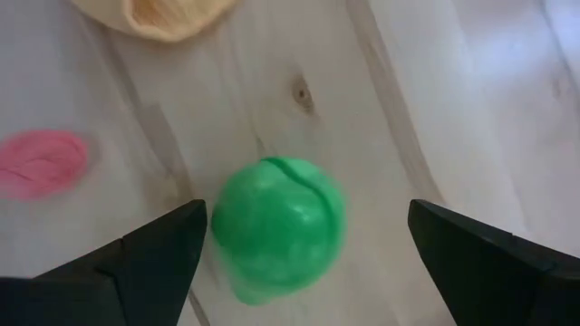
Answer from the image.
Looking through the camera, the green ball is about 0.10 m away.
